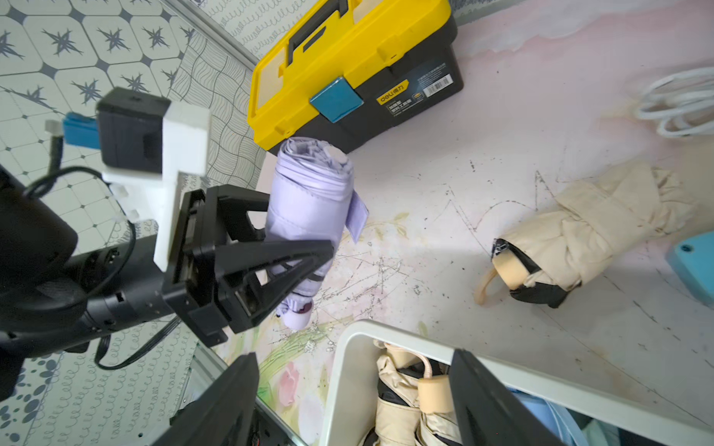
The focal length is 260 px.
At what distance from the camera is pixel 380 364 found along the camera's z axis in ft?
0.902

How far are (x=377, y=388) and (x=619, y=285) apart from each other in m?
0.261

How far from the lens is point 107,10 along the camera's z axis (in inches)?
20.16

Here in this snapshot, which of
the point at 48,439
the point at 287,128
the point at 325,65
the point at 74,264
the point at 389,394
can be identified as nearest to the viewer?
the point at 74,264

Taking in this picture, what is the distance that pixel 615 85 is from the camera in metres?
0.305

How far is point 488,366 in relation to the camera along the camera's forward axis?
0.183m

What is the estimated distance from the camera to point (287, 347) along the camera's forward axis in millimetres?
499

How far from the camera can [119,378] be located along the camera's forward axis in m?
0.573

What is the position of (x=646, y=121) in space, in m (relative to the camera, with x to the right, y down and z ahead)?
(0.308, -0.101, 0.281)

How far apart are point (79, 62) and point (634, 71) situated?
888mm

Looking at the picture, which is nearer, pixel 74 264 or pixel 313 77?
pixel 74 264

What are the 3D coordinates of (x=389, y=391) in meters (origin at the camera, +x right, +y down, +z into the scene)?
(0.032, 0.157, 0.260)

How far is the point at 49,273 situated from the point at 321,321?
365 mm

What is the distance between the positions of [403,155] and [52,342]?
445 mm

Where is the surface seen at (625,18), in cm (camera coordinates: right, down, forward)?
(32.4, -23.0, 31.6)

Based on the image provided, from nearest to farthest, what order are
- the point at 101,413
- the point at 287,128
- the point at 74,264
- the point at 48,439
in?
the point at 74,264
the point at 287,128
the point at 48,439
the point at 101,413

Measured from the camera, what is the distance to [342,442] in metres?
0.251

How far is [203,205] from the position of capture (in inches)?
7.68

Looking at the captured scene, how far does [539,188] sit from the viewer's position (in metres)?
0.322

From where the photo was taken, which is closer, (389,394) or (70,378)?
(389,394)

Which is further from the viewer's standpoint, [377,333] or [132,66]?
[132,66]

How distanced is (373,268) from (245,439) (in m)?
0.352

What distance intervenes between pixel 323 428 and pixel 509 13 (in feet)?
1.917
